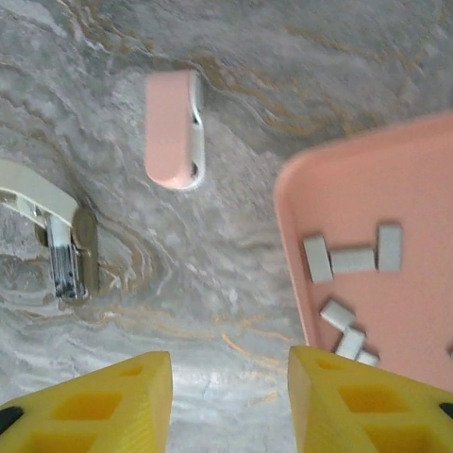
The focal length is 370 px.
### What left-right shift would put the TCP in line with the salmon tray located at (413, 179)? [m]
0.105 meters right, roughly.

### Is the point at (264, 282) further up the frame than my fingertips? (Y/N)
Y.

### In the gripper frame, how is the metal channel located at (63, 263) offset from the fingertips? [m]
It's 0.101 meters left, 0.046 meters down and 0.127 meters forward in the gripper's frame.

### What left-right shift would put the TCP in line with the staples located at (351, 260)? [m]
0.072 meters right, roughly.

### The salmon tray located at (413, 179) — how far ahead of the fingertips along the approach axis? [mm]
Still 128 millimeters.

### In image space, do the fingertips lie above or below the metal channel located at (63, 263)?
In the 2D image, the fingertips are below the metal channel located at (63, 263).

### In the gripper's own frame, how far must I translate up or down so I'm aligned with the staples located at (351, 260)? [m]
In the gripper's own frame, the vertical correction needed to align with the staples located at (351, 260) is 0.037 meters down.

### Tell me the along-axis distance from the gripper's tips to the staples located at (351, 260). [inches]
4.6 inches.

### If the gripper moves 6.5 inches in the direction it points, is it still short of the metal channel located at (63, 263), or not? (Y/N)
N

